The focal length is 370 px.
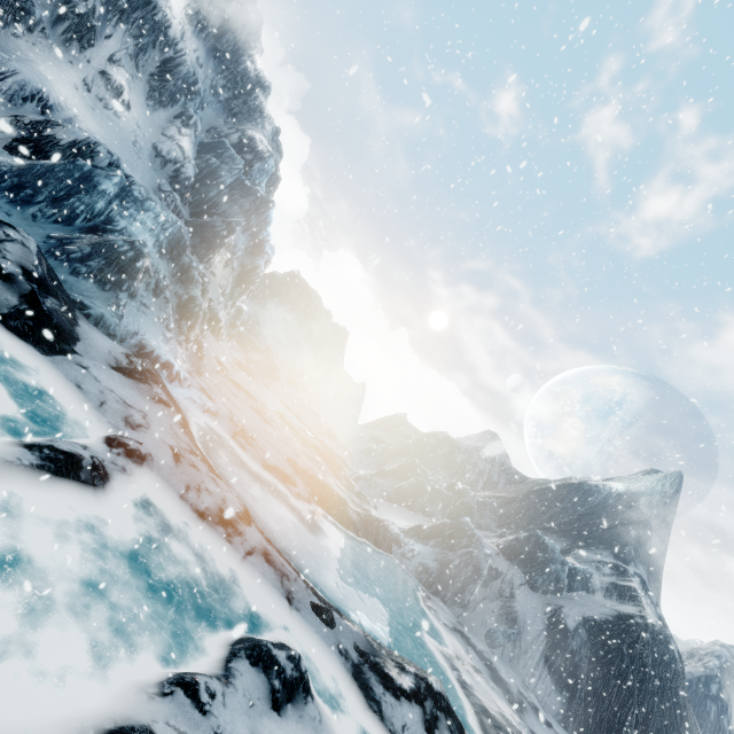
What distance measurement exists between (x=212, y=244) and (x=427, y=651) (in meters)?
30.8

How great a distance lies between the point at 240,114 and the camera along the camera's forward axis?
3769 cm

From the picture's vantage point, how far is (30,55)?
1808 cm

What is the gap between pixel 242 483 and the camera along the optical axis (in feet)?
44.5

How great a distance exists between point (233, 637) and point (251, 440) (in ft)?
39.5

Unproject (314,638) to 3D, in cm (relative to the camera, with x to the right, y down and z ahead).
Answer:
(-119, 617, 835)

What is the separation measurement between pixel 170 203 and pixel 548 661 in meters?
42.4

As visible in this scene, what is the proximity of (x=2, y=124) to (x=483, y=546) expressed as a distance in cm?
3885

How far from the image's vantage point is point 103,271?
1408 cm

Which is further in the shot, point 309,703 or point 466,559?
point 466,559

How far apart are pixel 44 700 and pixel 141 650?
1.44 meters

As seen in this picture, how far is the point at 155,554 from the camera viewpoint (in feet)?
21.8

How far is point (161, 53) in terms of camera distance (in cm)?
2805

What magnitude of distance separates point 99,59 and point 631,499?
70679 millimetres

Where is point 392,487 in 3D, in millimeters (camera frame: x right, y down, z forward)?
(3015, 14135, 42875)

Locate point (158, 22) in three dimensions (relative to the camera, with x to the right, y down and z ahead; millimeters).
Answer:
(-14756, -24430, 26016)

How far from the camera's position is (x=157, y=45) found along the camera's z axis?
27.6 m

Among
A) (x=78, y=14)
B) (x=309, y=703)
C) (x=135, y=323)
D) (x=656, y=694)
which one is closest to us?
(x=309, y=703)

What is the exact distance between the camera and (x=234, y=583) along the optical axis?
7.80 meters

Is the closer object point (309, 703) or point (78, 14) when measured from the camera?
point (309, 703)

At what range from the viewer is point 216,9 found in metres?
33.5

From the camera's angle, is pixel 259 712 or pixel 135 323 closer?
pixel 259 712

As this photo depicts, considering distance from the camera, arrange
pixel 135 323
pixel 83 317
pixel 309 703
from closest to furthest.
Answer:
pixel 309 703, pixel 83 317, pixel 135 323
